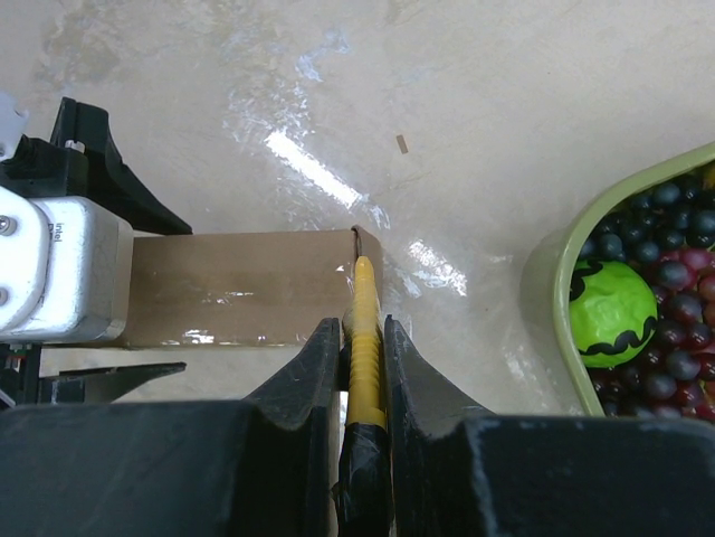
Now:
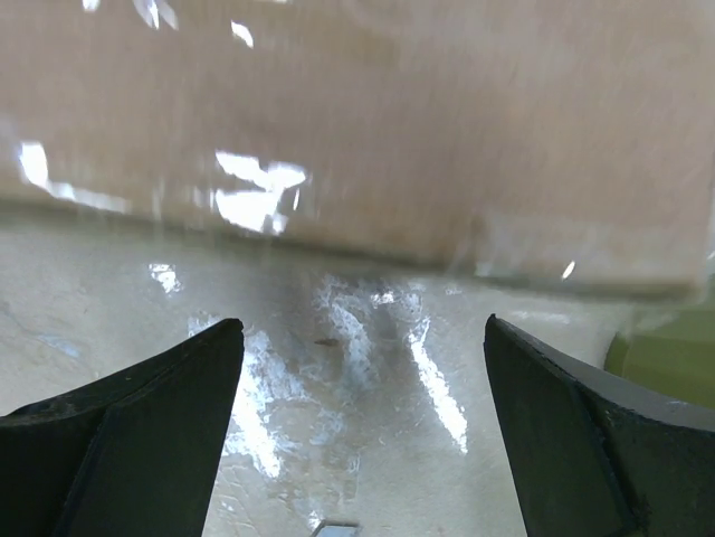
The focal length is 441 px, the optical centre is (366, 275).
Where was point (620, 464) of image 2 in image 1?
on the gripper
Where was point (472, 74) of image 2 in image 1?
[380, 170]
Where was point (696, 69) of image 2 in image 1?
[513, 103]
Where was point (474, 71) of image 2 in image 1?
[381, 167]
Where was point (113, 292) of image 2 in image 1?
[245, 365]
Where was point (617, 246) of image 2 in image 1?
[504, 231]
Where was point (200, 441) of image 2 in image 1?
on the gripper
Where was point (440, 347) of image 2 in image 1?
[422, 328]
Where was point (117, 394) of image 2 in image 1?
on the gripper
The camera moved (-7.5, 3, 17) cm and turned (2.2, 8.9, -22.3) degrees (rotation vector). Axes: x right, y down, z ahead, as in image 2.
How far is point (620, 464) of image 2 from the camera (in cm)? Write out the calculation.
Match in image 1: it moves with the camera, so can't triangulate
Depth ≈ 6.9 cm
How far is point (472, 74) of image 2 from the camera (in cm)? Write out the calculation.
Match in image 1: (380, 170)
Lens distortion: small
Corrected for the turn = (380, 170) rotated by (-2.2, -8.9, 22.3) degrees = (349, 187)
Disparity in x = 349 − 472 = -123 px
Pixels from centre = 349 − 366 = -17 px
Depth = (focal length × move right − pixels from centre × move ahead) / disparity = (441 × (-7.5) − (-17) × 17) / (-123) = (-3307.5 − (-289)) / (-123) = -3018.5 / (-123) = 24.5 cm
